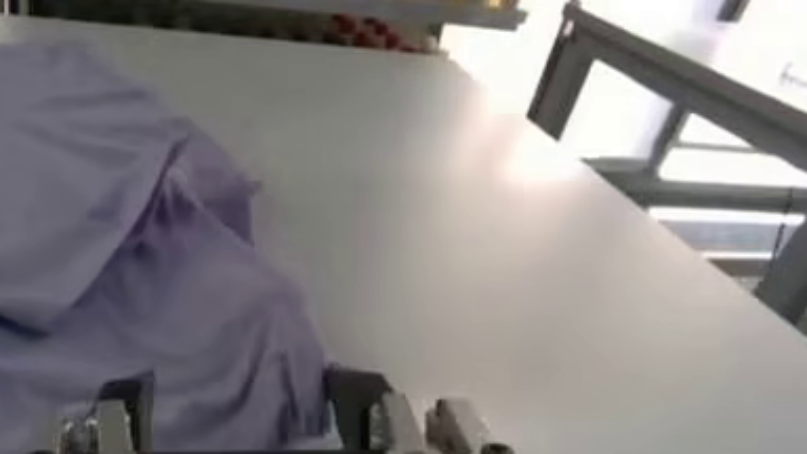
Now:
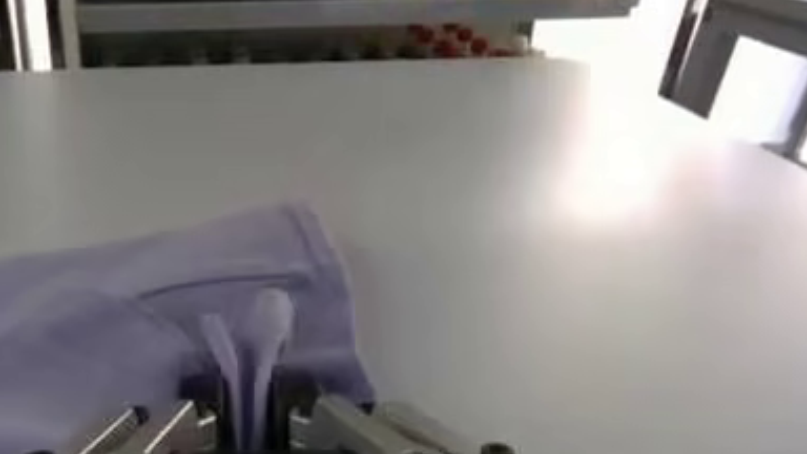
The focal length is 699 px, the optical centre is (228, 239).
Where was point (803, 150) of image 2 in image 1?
[662, 168]
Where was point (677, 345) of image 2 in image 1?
[448, 248]
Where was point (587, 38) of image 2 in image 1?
[482, 45]
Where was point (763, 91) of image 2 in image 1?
[635, 112]
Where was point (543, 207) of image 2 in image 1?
[388, 160]
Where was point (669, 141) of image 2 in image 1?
[492, 127]
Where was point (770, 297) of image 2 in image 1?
[516, 228]
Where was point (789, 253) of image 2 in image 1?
[540, 205]
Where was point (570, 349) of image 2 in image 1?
[380, 243]
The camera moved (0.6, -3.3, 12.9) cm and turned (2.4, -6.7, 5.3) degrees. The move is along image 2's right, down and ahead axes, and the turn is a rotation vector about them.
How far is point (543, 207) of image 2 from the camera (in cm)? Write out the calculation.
In image 1: (388, 160)
Lens distortion: small
Without the rotation = (388, 160) rotated by (-2.4, 6.7, -5.3) degrees = (469, 169)
Parallax in x = 469 − 543 = -74 px
Pixels from centre = 469 − 228 = 241 px
Depth = (focal length × move right − pixels from centre × move ahead) / parallax = (699 × 0.6 − 241 × 12.9) / (-74) = (419.4 − 3108.9) / (-74) = -2689.5 / (-74) = 36.3 cm
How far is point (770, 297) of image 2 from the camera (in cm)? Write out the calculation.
In image 1: (516, 228)
Lens distortion: small
Without the rotation = (516, 228) rotated by (-2.4, 6.7, -5.3) degrees = (616, 225)
Parallax in x = 616 − 770 = -154 px
Pixels from centre = 616 − 228 = 388 px
Depth = (focal length × move right − pixels from centre × move ahead) / parallax = (699 × 0.6 − 388 × 12.9) / (-154) = (419.4 − 5005.2) / (-154) = -4585.8 / (-154) = 29.8 cm
